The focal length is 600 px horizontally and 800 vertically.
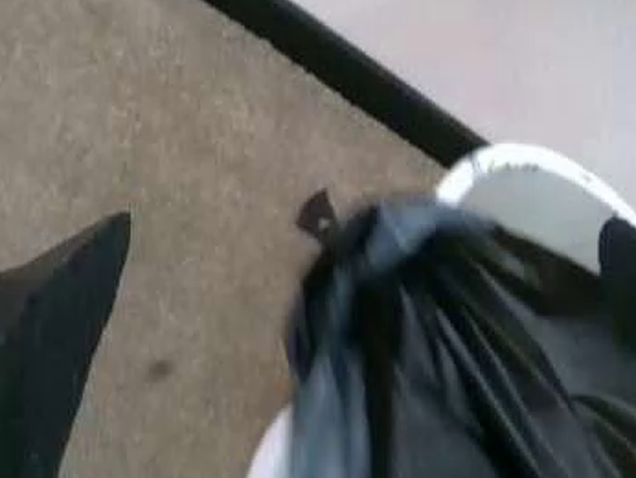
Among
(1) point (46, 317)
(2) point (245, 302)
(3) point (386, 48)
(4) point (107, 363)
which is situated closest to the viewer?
(1) point (46, 317)

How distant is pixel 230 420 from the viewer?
48.5cm

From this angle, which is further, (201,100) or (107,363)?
(201,100)

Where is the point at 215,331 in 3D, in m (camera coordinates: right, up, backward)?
(-0.086, -0.059, -0.508)

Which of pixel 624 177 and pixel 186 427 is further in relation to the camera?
pixel 624 177

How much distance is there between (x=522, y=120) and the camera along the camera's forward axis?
660 millimetres

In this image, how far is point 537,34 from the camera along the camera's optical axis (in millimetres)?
591

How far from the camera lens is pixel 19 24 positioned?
51.8cm

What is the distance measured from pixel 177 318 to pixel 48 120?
167 millimetres

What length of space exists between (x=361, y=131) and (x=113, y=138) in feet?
0.895

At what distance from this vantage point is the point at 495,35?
59.9 cm

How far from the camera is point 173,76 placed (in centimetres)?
57.6

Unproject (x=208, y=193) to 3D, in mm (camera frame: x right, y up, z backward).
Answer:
(-100, 31, -553)

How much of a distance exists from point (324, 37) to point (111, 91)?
223 mm

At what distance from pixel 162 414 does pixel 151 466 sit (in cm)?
3.1

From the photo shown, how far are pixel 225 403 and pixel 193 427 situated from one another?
0.031m

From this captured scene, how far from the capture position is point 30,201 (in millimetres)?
471

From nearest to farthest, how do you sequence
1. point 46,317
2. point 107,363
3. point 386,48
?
point 46,317
point 107,363
point 386,48

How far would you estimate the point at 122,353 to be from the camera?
1.517 ft

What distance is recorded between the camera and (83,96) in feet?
1.725

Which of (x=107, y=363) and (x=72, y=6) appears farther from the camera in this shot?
(x=72, y=6)

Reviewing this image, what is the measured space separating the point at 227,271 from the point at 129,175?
0.106 meters

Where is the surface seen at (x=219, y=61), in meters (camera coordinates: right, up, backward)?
(-0.099, 0.136, -0.608)
